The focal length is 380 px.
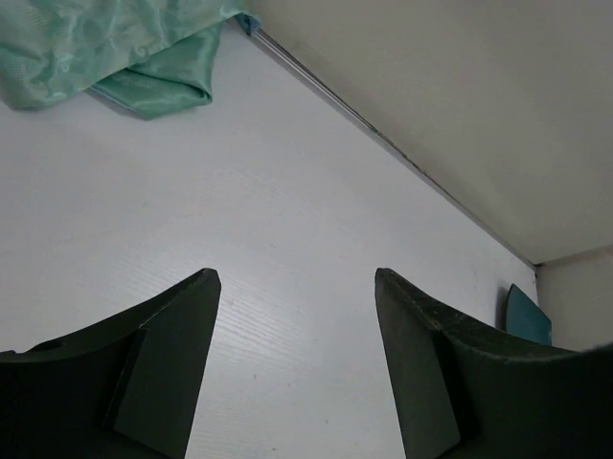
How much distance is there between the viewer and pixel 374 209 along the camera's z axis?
565mm

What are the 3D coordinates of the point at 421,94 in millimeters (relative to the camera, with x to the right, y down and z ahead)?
(179, -223, 590)

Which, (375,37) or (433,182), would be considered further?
(433,182)

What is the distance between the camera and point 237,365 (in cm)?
37.2

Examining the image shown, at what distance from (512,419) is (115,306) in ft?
1.094

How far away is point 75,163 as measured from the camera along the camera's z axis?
13.21 inches

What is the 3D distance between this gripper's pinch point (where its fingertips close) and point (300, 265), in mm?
303

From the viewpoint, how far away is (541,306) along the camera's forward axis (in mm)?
906

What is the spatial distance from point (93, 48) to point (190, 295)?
348 mm

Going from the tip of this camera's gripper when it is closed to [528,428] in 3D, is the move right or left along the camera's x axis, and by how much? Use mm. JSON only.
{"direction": "right", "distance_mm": 37}

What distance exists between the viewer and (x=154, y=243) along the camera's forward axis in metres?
0.357

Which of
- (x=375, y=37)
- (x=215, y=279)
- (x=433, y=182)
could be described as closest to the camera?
(x=215, y=279)

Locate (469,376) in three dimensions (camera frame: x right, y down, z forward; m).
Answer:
(0.027, 0.024, 0.062)

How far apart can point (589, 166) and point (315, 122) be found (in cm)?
49.5

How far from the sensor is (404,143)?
68.9 cm

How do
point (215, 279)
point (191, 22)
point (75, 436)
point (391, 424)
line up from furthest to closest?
point (391, 424) → point (191, 22) → point (215, 279) → point (75, 436)

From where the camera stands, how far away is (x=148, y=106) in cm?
37.9

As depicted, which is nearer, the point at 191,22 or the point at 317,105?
the point at 191,22

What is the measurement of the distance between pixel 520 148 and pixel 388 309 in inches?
25.43

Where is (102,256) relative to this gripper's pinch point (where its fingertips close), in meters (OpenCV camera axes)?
(-0.176, 0.003, 0.178)

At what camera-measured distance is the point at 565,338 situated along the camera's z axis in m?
0.835

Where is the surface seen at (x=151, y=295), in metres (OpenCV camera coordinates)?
(-0.144, 0.055, 0.342)

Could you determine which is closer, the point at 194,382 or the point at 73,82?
the point at 194,382

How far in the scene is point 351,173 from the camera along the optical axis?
55.9 centimetres

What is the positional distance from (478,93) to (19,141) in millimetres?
582

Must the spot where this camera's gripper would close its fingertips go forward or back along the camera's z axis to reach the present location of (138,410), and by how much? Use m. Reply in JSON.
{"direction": "back", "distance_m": 0.069}

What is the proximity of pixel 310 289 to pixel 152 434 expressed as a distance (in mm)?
368
